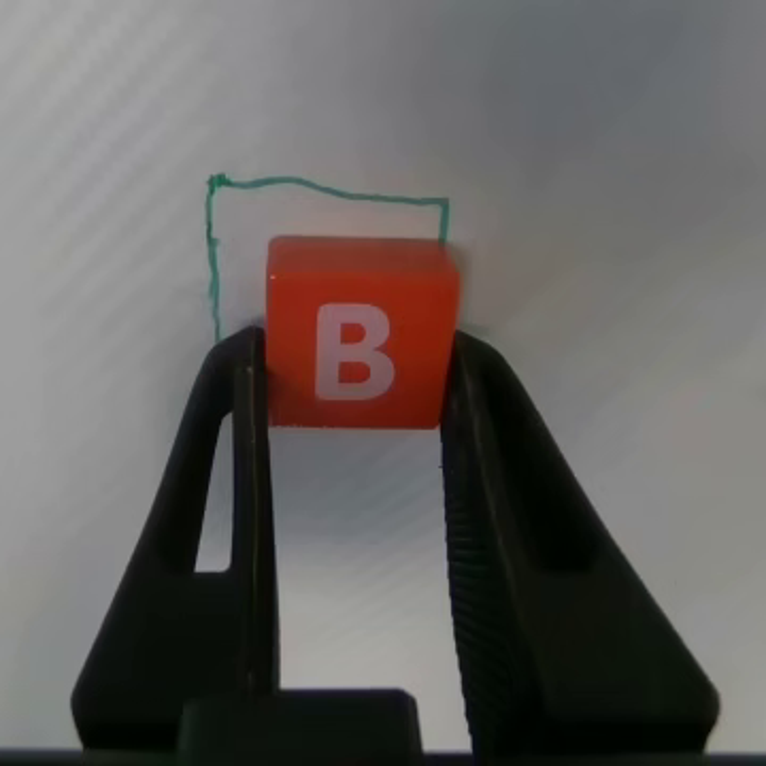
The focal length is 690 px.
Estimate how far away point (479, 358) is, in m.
0.111
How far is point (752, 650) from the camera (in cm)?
17.3
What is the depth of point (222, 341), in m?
0.124
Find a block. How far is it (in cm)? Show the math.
Pixel: (360, 294)
Edges: (359, 427), (363, 238)
Span in pixels = sqrt((363 - 359)^2 + (427 - 238)^2) = 189 px
Actual span ≈ 3.2 cm
Depth = focal length * actual span / span in pixels = 690 * 3.2 / 189 = 11.7 cm
